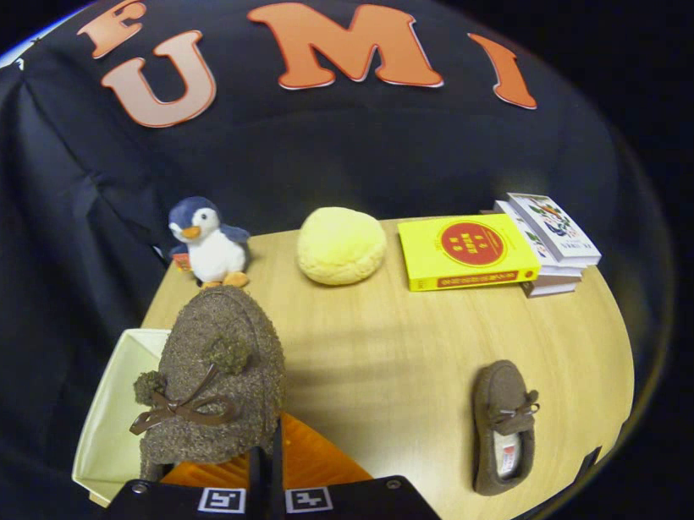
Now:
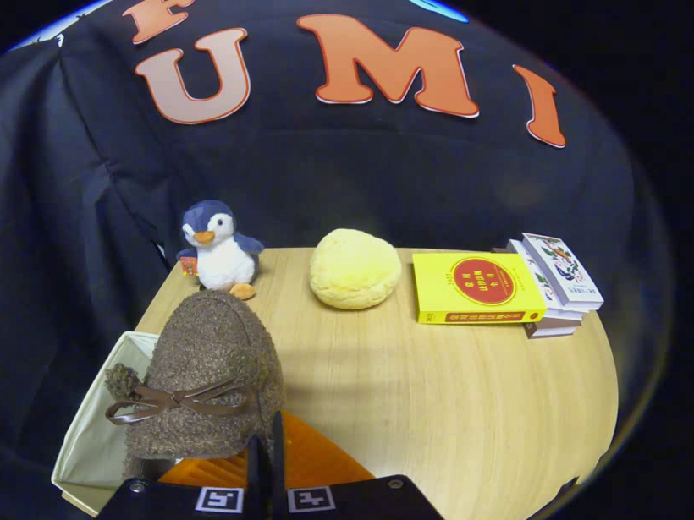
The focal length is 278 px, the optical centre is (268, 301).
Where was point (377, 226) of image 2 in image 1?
[359, 201]
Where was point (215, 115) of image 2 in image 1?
[186, 115]
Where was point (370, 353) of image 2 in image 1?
[365, 325]
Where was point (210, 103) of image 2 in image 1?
[179, 105]
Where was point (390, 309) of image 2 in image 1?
[380, 280]
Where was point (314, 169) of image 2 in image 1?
[289, 154]
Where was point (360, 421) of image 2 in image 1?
[362, 394]
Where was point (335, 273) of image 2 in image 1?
[320, 251]
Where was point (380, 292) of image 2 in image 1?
[367, 264]
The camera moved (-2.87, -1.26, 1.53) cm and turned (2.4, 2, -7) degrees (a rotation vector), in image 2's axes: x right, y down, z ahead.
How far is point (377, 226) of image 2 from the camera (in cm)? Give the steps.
Match in image 1: (359, 201)
Lens distortion: too large to triangulate
Estimated depth ~ 60.7 cm
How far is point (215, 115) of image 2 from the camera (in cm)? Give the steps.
Match in image 1: (186, 115)
Lens distortion: too large to triangulate
Estimated depth ~ 48.8 cm
